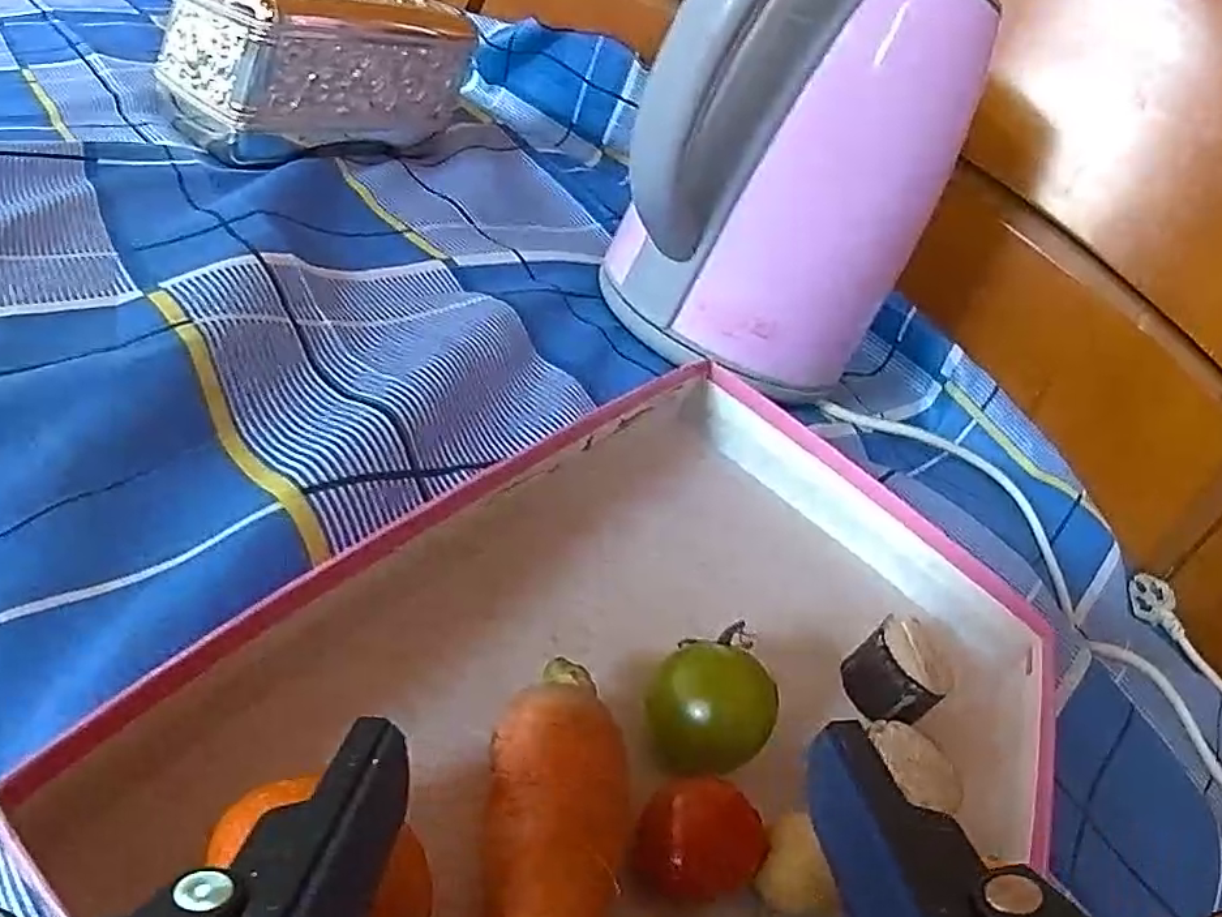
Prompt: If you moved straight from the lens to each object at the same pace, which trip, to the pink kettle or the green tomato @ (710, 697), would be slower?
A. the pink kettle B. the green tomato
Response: A

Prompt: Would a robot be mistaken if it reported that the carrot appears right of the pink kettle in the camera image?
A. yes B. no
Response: A

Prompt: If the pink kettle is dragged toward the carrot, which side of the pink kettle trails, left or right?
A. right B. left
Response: A

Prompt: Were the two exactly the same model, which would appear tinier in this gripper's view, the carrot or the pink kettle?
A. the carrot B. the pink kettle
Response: B

